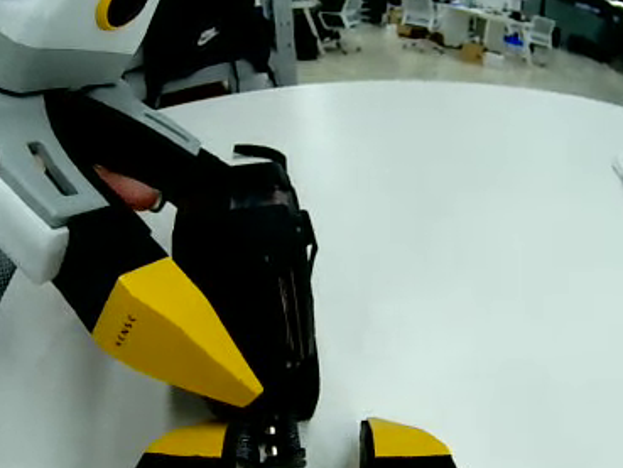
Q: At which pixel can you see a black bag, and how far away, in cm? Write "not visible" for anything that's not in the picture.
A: x=260, y=264, 11.0 centimetres
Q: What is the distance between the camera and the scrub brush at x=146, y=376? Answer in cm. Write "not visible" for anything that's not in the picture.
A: not visible
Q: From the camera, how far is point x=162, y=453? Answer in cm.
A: 7.6 centimetres
